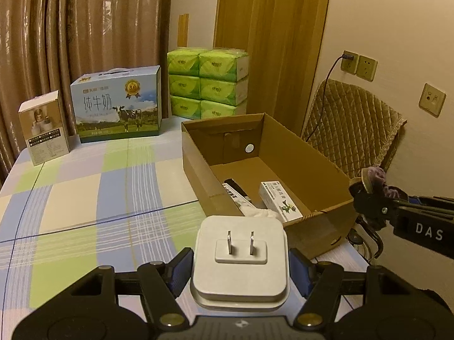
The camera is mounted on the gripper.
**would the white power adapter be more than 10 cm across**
no

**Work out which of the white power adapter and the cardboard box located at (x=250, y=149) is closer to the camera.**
the white power adapter

